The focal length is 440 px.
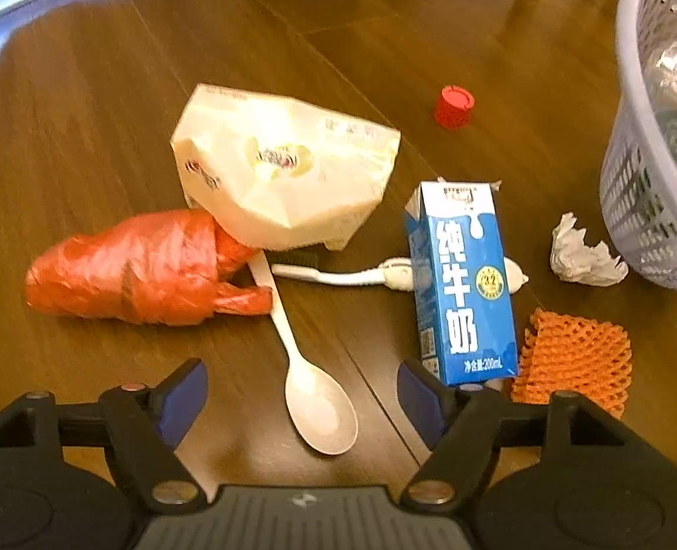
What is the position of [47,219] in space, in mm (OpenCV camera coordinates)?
(-225, -42, 285)

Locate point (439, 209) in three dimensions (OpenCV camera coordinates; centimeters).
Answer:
(5.9, -3.8, 24.9)

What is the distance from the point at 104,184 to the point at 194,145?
149 mm

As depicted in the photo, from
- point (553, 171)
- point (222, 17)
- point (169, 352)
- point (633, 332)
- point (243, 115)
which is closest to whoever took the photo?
point (243, 115)

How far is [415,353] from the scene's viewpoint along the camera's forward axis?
26.9cm

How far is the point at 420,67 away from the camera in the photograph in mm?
414

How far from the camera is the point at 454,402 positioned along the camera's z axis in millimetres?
102

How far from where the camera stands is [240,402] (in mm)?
243

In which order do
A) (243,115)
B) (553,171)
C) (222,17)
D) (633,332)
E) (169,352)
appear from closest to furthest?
(243,115)
(169,352)
(633,332)
(553,171)
(222,17)

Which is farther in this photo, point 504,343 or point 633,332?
point 633,332

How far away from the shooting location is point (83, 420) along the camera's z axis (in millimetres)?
79

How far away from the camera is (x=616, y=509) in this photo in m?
0.050

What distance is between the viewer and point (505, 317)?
0.773ft

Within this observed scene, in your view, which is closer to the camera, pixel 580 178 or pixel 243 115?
pixel 243 115

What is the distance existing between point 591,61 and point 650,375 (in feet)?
1.459

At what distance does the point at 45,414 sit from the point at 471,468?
0.274 feet

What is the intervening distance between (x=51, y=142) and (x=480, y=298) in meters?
0.370

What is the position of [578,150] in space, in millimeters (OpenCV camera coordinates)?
(246, -124, 387)

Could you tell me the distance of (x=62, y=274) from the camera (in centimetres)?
20.8

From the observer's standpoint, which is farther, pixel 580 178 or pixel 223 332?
pixel 580 178

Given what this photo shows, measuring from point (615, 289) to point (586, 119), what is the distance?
8.65 inches

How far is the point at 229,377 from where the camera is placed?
0.250 metres

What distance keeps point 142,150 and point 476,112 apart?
12.03 inches
